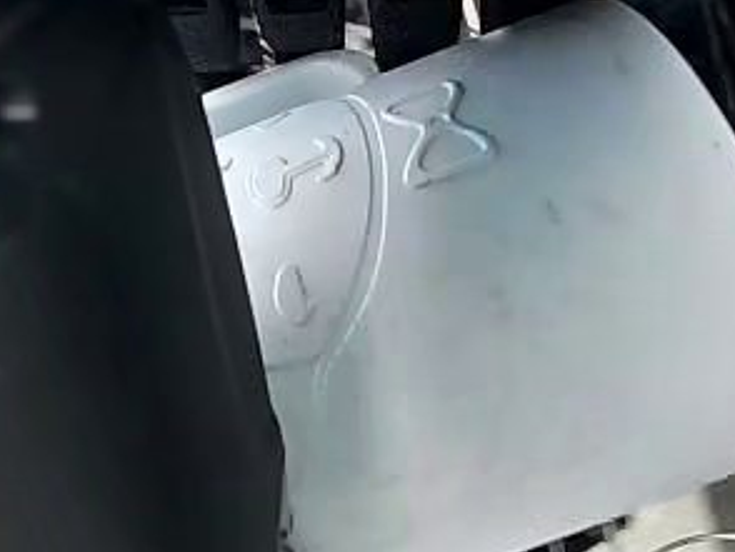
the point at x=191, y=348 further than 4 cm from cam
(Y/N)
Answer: Y
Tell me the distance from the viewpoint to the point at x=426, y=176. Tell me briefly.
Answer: About 9.4 cm from the camera.
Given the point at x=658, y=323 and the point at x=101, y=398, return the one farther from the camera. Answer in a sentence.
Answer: I think the point at x=658, y=323.
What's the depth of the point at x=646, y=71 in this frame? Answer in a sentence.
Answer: That's 9.0 cm.
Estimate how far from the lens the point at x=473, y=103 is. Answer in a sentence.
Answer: The depth is 9.4 cm.
